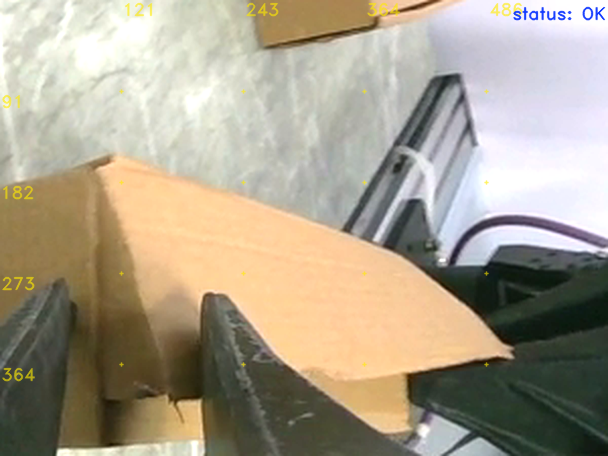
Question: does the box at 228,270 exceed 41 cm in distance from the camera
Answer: no

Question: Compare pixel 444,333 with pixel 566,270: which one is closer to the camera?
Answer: pixel 444,333

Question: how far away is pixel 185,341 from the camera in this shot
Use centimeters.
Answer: 14.7 cm

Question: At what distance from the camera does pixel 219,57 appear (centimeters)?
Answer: 36.8 cm

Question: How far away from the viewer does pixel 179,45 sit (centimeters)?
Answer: 33.8 cm

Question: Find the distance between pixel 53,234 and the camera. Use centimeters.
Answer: 15.5 cm

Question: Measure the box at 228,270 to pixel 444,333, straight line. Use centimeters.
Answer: 11.1 cm

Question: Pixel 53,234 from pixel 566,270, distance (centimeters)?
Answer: 33.4 cm

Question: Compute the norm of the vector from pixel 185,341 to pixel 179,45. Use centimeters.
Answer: 21.8 cm

